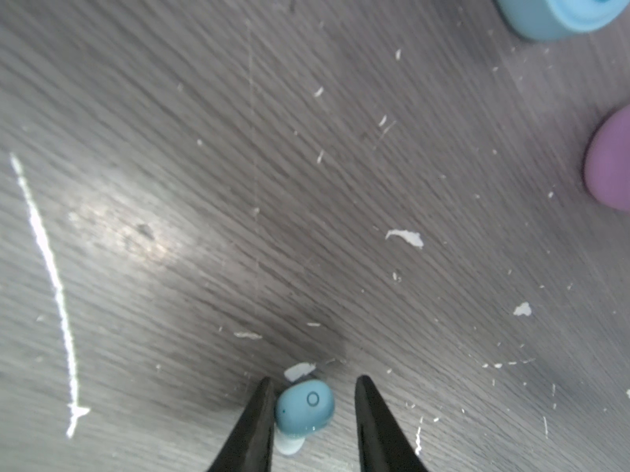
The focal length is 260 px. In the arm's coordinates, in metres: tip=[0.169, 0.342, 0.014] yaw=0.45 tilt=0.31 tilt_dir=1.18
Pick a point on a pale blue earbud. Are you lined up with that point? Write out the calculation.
Pale blue earbud: pixel (306, 400)
Spot straight below the gripper: (322, 388)
Offset right in the picture ~ -0.006 m
Offset up in the picture ~ 0.001 m
Picture right, in the arm's axes = (cos(yaw), sin(yaw)) = (cos(0.45), sin(0.45)) = (0.900, 0.435)
Picture up, in the arm's axes = (-sin(yaw), cos(yaw)) = (-0.435, 0.900)
Move = offset right * picture right + offset up * picture up = -0.006 * (0.900, 0.435) + 0.001 * (-0.435, 0.900) = (-0.006, -0.002) m
Target = tip + move = (0.169, 0.342) + (-0.006, -0.002) = (0.163, 0.340) m
Distance to move = sqrt((-0.006)**2 + (-0.002)**2) = 0.006 m
Lined up (within 0.02 m)? 0.006 < 0.02, so yes
